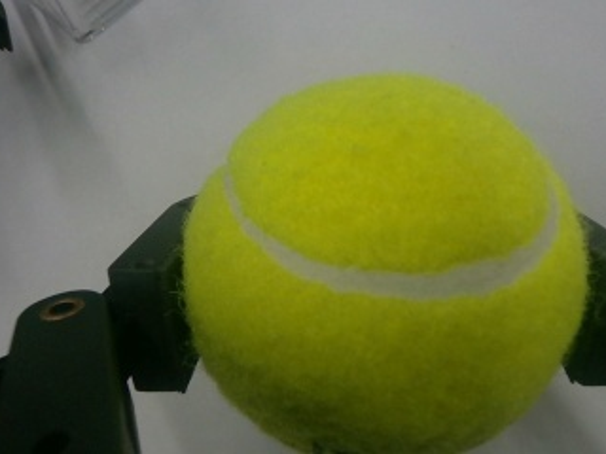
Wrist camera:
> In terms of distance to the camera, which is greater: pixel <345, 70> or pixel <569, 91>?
Pixel <345, 70> is more distant.
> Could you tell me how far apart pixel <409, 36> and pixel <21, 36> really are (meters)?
Roughly 0.230 m.
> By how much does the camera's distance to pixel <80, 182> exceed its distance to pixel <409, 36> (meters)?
0.036 m farther.
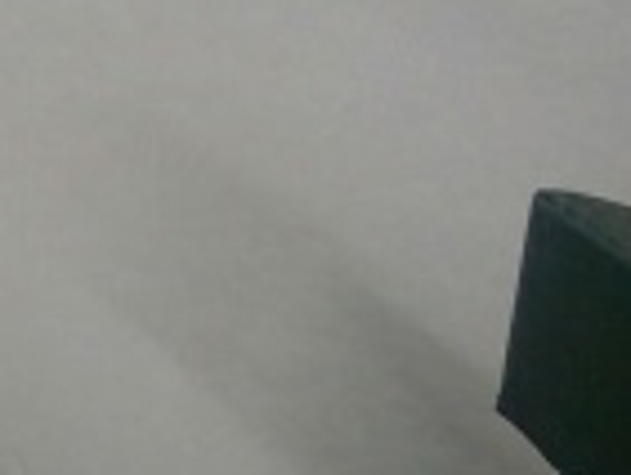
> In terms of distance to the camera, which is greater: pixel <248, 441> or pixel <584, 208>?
Pixel <248, 441> is more distant.
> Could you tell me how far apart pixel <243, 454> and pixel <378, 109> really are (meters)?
Roughly 0.056 m.
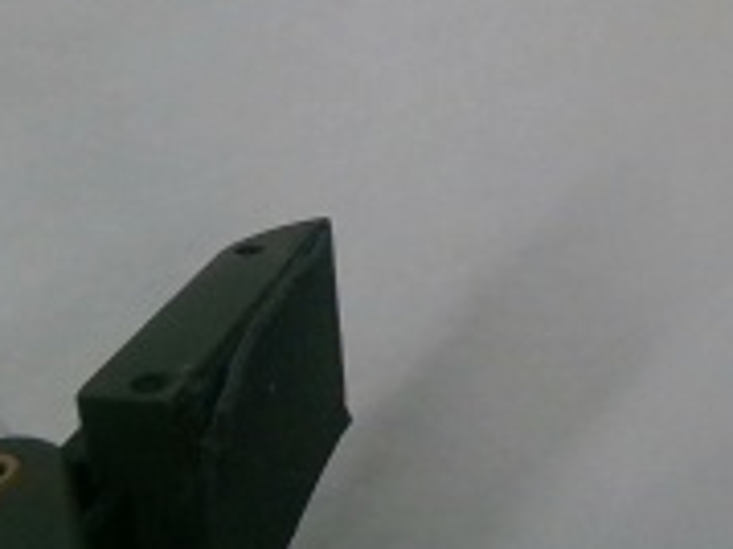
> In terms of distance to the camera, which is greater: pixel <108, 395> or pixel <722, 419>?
Pixel <722, 419> is more distant.
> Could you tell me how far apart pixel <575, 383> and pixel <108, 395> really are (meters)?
Roughly 0.092 m.
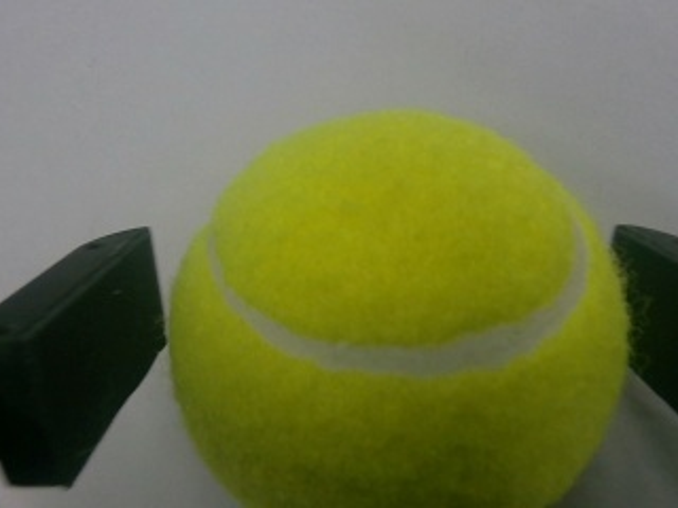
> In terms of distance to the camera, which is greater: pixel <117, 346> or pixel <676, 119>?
Pixel <676, 119> is more distant.
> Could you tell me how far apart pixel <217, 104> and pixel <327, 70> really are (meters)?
Roughly 0.035 m.
